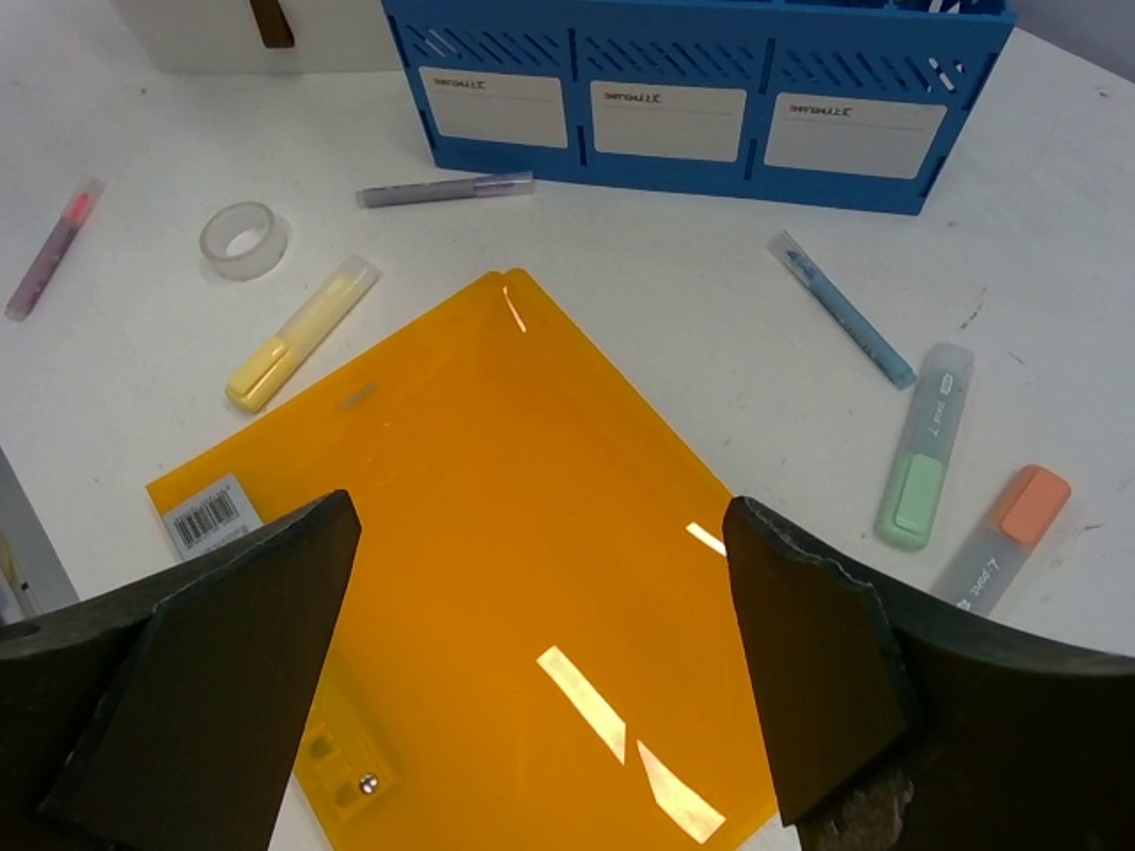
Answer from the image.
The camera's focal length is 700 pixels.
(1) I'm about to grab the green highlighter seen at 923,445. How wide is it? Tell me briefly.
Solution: 2.5 centimetres
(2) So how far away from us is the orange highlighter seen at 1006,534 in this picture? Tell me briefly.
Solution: It's roughly 32.5 centimetres from the lens.
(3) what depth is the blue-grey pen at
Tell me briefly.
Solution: It's 39.3 centimetres away.
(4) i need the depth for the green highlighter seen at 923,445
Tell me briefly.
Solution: 34.8 centimetres or so.
